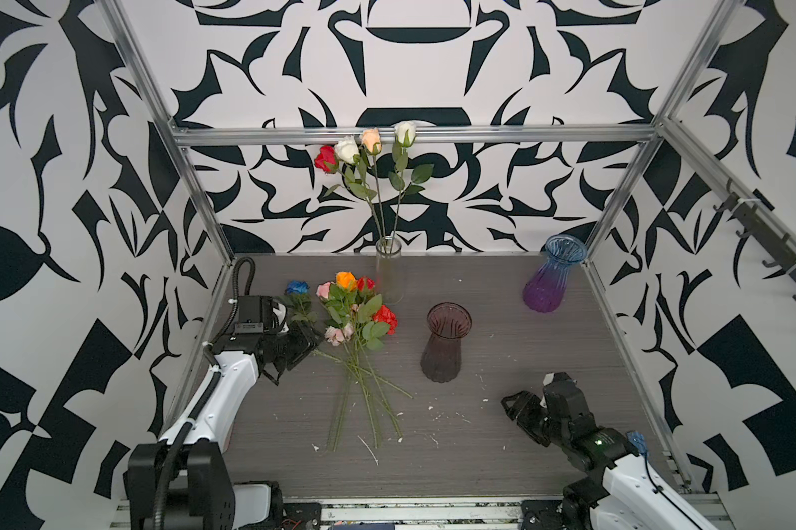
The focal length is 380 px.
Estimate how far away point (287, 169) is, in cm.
104.0
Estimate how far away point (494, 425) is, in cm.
89.5
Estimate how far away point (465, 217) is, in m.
1.186
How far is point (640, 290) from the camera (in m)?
1.010
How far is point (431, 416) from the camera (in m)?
0.904
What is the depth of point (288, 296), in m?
1.081
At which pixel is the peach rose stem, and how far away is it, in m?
(371, 139), 0.888 m
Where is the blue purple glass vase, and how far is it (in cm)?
(562, 251), 101.1 cm
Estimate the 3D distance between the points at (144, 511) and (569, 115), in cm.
111.8
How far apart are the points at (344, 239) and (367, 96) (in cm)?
46.3
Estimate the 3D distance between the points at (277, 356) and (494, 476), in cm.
52.5
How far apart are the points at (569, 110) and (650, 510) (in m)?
0.858
